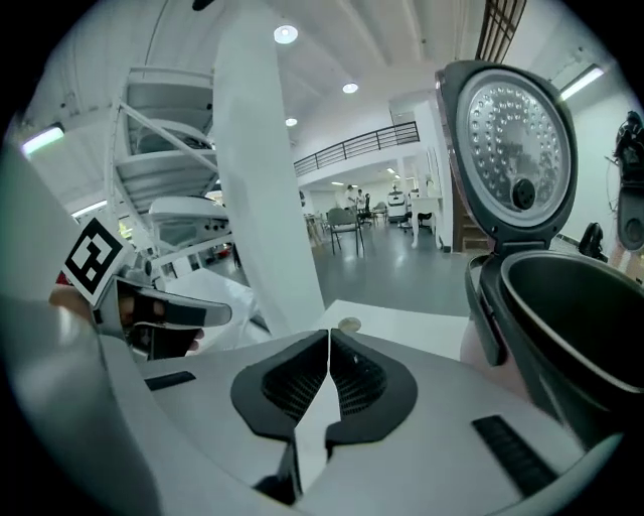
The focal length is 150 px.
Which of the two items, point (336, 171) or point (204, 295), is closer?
point (204, 295)

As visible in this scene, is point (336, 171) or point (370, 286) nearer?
point (370, 286)

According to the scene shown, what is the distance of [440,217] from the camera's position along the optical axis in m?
1.857

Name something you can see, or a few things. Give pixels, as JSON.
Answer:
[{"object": "raised lid", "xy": [513, 132]}]

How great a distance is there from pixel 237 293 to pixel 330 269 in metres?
1.413

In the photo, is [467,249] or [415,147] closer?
[467,249]

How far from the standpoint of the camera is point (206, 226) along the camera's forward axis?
0.584 m

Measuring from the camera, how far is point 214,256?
379.4 centimetres

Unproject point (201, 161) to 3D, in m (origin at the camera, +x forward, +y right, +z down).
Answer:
(0.471, -0.544, -0.406)

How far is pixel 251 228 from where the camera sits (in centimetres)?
50.3

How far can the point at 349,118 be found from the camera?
14.425ft

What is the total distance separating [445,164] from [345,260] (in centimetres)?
194.6

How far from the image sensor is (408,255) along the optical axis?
82.41 inches

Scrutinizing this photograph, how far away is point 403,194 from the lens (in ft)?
13.948

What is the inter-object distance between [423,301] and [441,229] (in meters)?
1.332

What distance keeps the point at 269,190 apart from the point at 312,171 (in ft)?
21.196

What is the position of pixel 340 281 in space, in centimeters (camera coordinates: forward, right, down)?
(183.9, 13.8, 30.4)

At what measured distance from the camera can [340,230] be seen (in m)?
2.462
